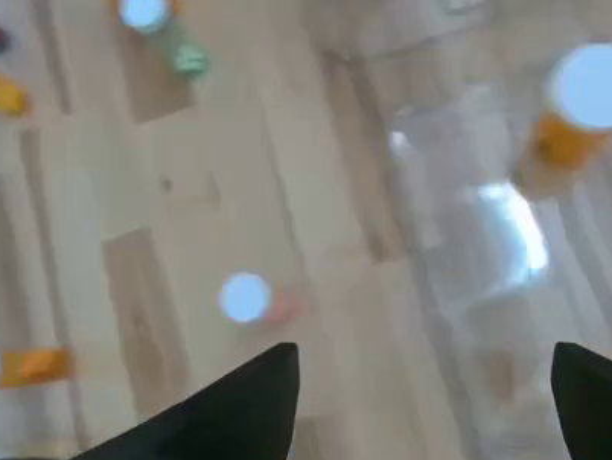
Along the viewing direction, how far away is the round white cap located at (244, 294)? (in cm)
Maybe 26.3 centimetres.

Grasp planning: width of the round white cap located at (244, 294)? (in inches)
Close to 1.1 inches.

